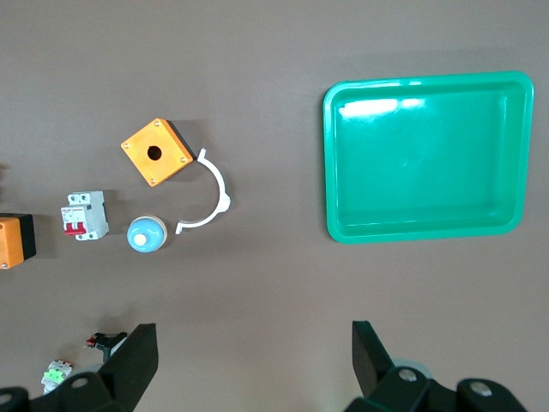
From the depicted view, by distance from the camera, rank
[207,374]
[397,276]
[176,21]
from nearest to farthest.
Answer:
[176,21] → [397,276] → [207,374]

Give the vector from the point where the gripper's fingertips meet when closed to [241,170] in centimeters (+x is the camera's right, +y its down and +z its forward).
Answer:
(-4.9, -12.2, 40.0)

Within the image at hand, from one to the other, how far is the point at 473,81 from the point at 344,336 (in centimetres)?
49.4

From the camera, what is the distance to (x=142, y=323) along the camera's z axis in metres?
0.624

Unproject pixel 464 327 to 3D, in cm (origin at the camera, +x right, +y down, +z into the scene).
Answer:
(36.1, 23.1, 63.2)

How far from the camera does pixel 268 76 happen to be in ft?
1.746

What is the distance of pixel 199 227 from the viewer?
1.918 ft

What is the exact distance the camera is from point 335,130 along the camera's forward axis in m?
0.551

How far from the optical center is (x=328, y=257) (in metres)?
0.598

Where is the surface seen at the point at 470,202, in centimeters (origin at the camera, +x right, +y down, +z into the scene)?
(34.1, -0.9, 58.0)

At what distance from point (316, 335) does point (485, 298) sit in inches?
12.76

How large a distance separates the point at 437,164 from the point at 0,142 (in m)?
0.739

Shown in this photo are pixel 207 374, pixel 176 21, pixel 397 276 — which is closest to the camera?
pixel 176 21

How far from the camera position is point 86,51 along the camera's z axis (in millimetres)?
521

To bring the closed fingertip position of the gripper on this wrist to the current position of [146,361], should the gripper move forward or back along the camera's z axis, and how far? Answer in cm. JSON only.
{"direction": "back", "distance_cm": 2.6}

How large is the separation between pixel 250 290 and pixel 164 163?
274 millimetres

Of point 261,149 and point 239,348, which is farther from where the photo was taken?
point 239,348

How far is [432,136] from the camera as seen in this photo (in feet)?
1.822

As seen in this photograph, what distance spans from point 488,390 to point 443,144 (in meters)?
0.539

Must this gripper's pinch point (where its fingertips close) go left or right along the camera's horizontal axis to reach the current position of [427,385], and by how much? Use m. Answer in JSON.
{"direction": "right", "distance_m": 0.057}

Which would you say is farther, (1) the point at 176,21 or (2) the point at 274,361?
(2) the point at 274,361

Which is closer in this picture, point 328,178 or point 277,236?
point 328,178

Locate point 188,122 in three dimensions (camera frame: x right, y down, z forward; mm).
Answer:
(-146, -140, 546)

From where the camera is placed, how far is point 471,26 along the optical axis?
51.9cm

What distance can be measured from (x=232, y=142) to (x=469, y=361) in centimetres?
62.1

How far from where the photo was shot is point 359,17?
1.690ft

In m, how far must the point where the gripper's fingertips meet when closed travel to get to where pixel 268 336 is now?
0.504
